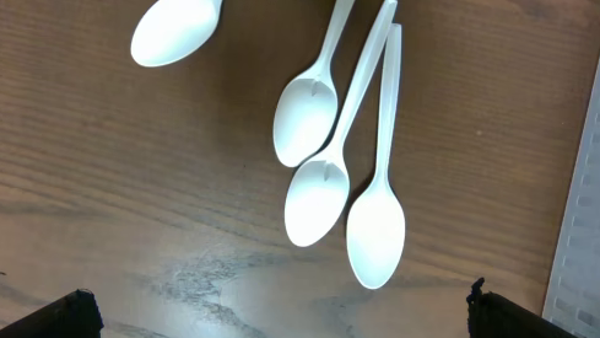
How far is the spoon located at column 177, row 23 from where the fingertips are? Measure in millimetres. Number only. 201
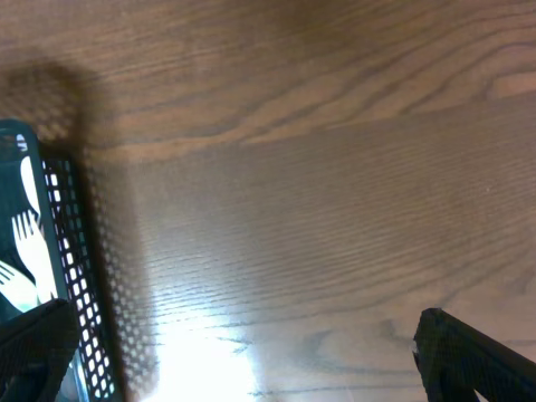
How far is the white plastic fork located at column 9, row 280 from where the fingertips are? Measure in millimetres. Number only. 304
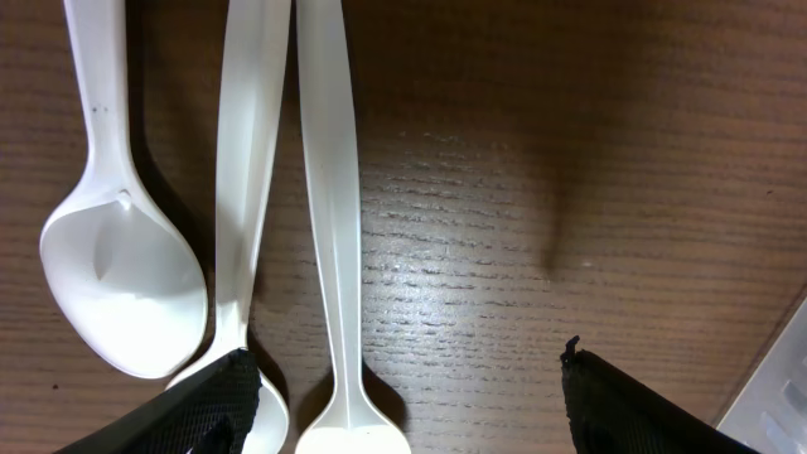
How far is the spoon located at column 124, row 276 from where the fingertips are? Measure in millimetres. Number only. 69
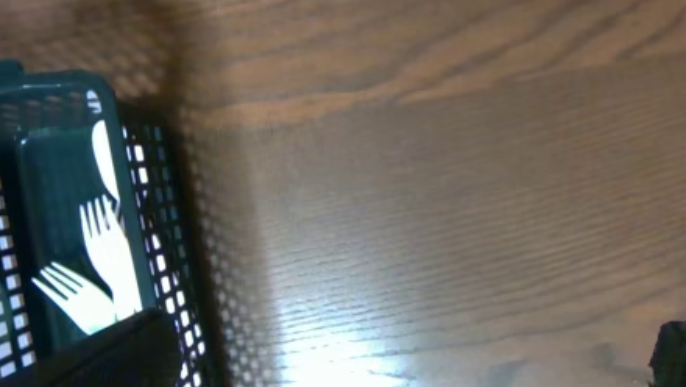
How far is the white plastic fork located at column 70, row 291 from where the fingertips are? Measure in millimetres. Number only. 309
